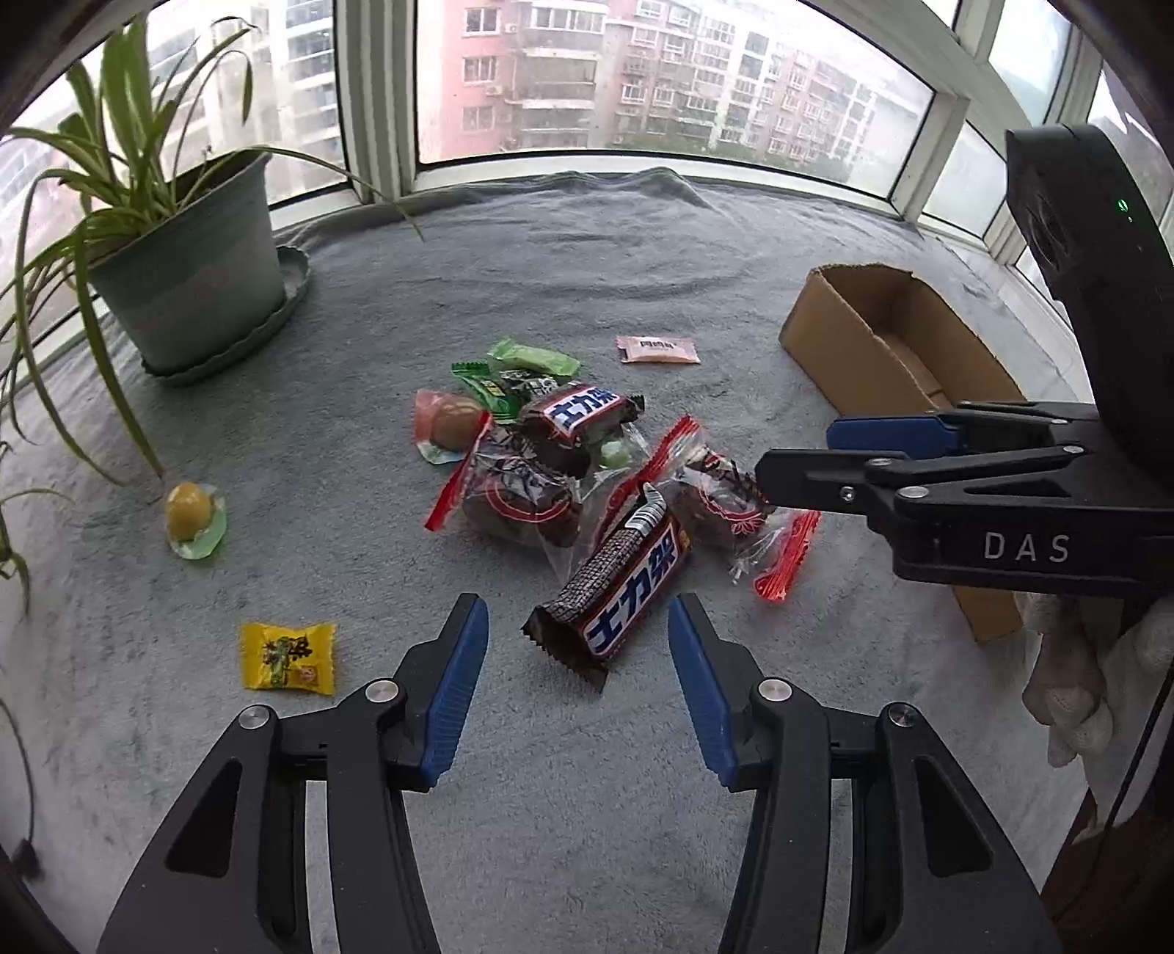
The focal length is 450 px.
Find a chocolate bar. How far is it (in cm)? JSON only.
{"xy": [588, 621], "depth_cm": 15.0}
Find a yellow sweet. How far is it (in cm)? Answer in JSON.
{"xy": [189, 508], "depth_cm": 15.9}
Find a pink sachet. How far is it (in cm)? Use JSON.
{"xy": [637, 349], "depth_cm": 25.7}
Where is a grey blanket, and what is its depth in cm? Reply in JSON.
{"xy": [577, 826], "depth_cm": 13.0}
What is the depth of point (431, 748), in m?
0.067
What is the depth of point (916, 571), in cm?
7.6
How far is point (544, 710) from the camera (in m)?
0.153
